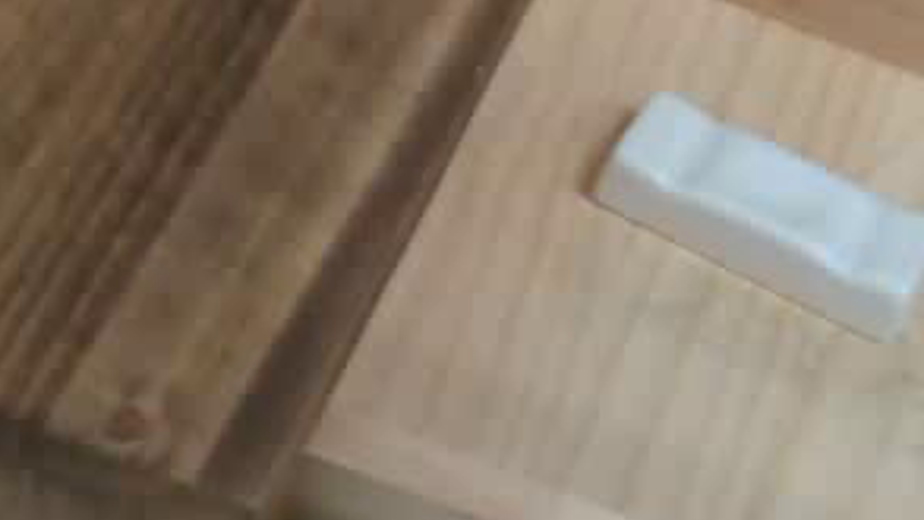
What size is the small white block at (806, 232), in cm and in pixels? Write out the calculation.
Physical size ≈ 10.2 cm
Opposite edges: (619, 143), (918, 286)
Size in pixels = √((918 - 619)² + (286 - 143)²) = 331 px
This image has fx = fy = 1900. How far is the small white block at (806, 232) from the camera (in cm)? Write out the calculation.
Depth = focal length × physical size / size in pixels = 1900 × 10.2 / 331 = 58.5 cm
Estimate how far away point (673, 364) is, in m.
0.580
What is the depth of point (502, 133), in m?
0.610
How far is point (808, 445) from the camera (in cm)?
57.3
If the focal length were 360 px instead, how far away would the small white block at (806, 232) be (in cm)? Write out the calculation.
Depth = focal length × physical size / size in pixels = 360 × 10.2 / 331 = 11.1 cm
